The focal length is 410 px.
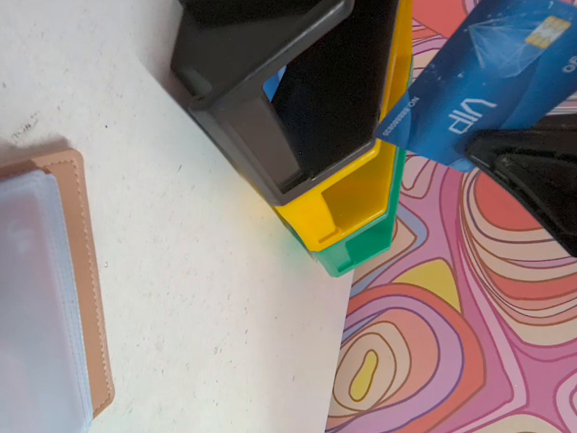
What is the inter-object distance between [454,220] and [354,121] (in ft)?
2.201

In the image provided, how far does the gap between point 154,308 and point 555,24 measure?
19.6 cm

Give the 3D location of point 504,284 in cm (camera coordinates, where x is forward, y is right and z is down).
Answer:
(83.7, 35.1, 11.4)

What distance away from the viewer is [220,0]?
0.181 metres

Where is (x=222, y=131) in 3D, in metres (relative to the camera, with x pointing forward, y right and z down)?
(0.184, -0.030, -0.035)

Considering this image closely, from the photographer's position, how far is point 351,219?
0.380 metres

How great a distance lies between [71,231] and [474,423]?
81.3 centimetres

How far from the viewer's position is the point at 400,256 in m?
0.892

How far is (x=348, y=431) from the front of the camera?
815mm

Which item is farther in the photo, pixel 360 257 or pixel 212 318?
pixel 360 257

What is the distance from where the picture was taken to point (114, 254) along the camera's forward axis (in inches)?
6.46

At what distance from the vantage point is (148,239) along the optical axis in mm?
187

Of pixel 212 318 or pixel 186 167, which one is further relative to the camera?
pixel 212 318

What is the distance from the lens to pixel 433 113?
23.0cm

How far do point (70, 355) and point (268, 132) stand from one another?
0.133 meters

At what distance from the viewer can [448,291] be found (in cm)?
85.3

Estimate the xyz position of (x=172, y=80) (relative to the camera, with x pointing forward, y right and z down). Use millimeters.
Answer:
(193, -55, -60)

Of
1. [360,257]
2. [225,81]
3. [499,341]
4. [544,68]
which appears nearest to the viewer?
[225,81]

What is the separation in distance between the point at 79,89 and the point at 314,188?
0.551 ft

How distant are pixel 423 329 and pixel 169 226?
72.8cm

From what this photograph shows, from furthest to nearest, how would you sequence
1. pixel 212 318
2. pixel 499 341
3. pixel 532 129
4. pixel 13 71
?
pixel 499 341 > pixel 212 318 > pixel 532 129 > pixel 13 71

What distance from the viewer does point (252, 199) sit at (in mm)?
310

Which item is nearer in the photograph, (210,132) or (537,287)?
(210,132)
